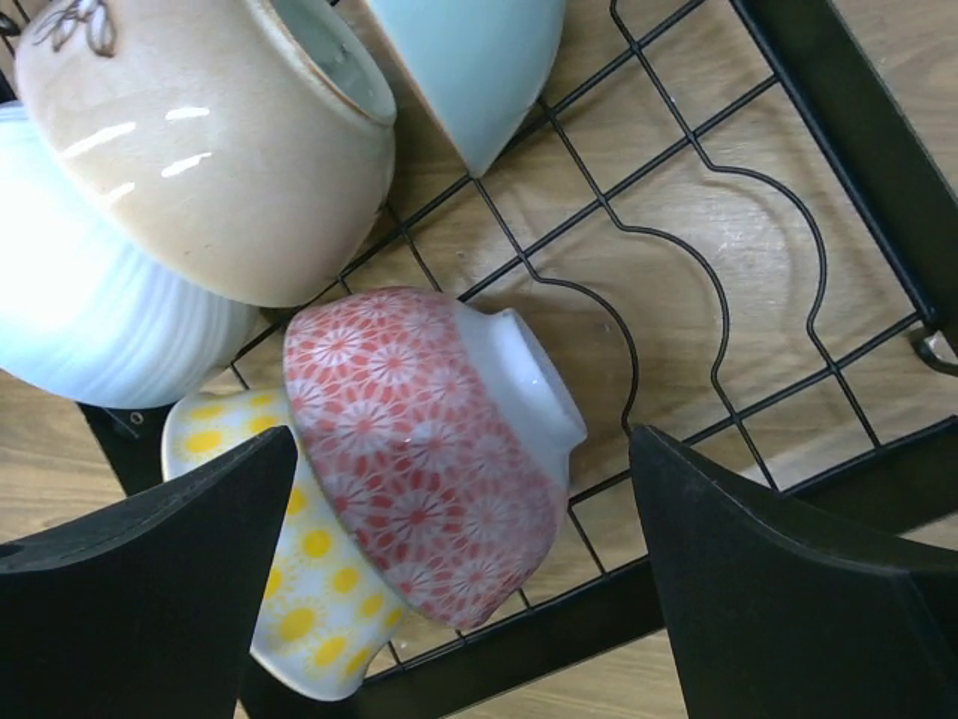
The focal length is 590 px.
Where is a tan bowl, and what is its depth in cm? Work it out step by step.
Pixel: (225, 126)
Opposite edges: (56, 153), (394, 153)
Size in the image = 394 - 56 = 338 px
Real size ≈ 9.4 cm
Depth = focal length · real size / size in the image = 590 · 9.4 / 338 = 16.4 cm
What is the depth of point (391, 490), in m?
0.14
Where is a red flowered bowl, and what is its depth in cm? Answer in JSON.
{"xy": [440, 426], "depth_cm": 14.7}
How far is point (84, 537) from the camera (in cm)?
8.3
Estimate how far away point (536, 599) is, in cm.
24.9
